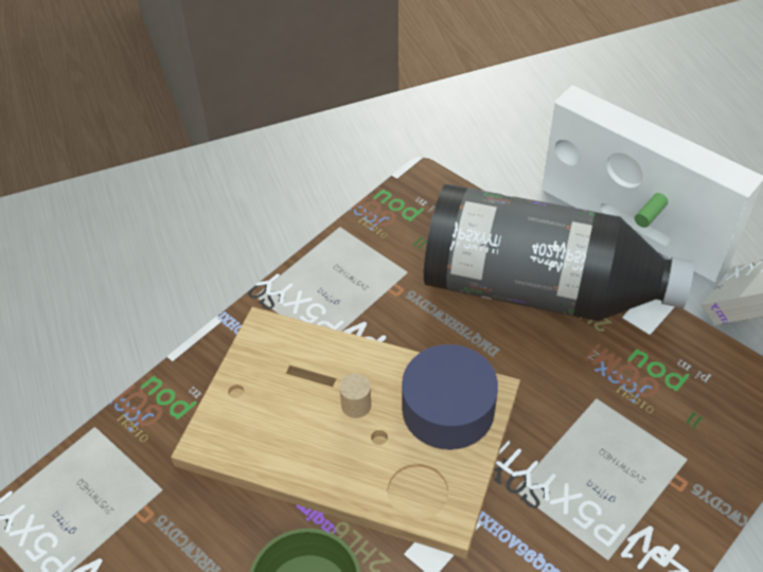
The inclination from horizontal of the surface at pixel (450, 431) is 90°.
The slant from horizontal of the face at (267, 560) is 75°.
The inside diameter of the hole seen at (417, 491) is 3.4 cm.
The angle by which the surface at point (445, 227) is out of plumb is 59°.
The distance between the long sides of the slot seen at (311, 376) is 0.7 cm.
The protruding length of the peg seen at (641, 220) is 2.4 cm.
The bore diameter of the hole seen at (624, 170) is 2.7 cm.
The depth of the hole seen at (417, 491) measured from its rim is 0.4 cm.
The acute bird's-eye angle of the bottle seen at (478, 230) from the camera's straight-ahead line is 73°.
